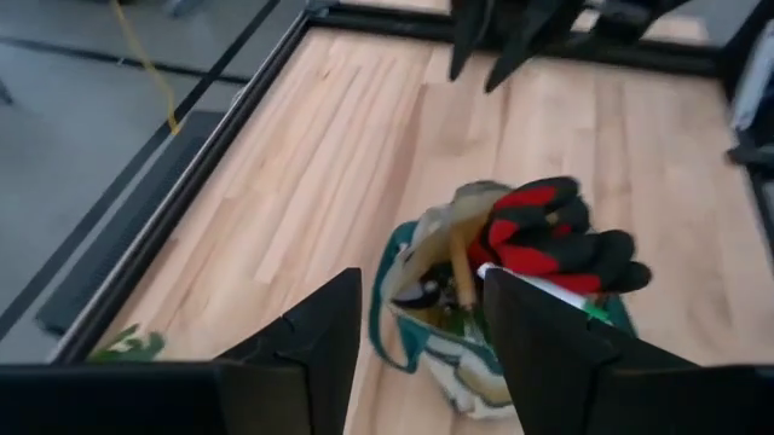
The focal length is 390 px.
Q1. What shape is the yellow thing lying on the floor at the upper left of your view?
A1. Long, thin and curved

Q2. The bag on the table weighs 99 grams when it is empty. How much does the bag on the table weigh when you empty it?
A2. The bag weighs 99 grams when it is empty.

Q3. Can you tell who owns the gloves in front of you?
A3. No, I can't tell that.

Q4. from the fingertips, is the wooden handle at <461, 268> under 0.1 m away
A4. no

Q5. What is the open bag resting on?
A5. The wooden tabletop

